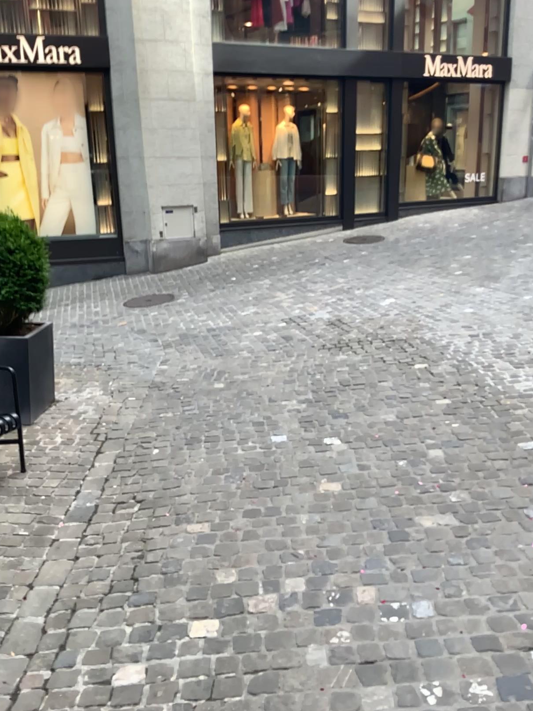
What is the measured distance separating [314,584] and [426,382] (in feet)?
8.12

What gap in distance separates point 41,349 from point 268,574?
272 cm

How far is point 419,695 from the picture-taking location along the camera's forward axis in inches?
80.7

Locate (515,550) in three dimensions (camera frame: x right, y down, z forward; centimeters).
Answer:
(98, 77, 275)

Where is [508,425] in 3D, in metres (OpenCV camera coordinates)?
(1.39, 0.40, 4.00)

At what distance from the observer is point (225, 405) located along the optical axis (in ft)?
15.6

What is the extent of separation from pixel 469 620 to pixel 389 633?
275 mm

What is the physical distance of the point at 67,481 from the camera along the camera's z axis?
3755 millimetres

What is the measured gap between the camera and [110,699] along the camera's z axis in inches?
84.8

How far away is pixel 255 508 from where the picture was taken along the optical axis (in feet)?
10.9

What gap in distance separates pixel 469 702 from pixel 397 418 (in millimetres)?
2345

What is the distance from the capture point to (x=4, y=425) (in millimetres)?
4523

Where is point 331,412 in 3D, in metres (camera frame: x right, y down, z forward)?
(0.41, 0.37, 4.48)

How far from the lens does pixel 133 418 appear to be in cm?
462

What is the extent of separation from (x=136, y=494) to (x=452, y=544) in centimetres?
159

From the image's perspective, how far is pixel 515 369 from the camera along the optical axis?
16.1ft

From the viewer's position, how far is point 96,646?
7.89 feet
